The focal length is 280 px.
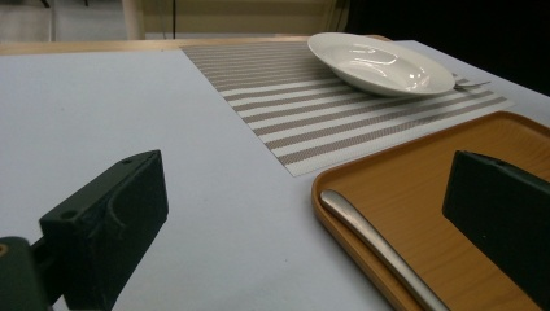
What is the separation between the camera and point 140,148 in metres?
0.230

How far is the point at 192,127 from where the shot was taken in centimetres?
26.3

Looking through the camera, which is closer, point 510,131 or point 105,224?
point 105,224

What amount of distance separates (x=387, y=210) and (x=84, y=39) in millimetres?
2546

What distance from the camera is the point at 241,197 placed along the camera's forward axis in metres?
0.206

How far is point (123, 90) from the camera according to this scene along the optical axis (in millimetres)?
296

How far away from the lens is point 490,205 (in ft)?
0.261

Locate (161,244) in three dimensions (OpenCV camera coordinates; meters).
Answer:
(-0.068, 0.053, 0.167)

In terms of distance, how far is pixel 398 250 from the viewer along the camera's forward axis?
19.0cm

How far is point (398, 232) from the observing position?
0.660 feet

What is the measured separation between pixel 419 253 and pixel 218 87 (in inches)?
10.39

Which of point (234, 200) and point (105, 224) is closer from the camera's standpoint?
point (105, 224)

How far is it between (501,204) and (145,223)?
98mm

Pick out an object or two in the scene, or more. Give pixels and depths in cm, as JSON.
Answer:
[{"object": "knife", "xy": [376, 249], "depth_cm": 18.0}, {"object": "striped placemat", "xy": [305, 110], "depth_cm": 32.4}, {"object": "white deep plate", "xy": [379, 62], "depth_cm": 46.9}, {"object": "wooden tray", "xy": [415, 188], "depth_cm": 24.2}]

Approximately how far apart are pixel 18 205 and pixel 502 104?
0.603m

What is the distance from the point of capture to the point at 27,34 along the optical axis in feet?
6.491

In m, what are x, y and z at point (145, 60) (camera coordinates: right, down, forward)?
(-0.166, -0.123, 0.360)

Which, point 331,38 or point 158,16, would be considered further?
point 158,16
